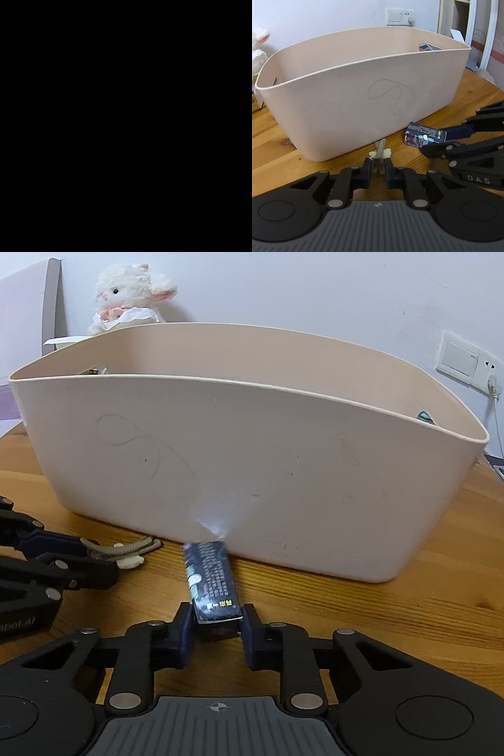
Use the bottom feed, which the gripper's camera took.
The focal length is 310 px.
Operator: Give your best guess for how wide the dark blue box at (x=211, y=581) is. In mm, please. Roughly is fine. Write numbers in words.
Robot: Twenty millimetres.
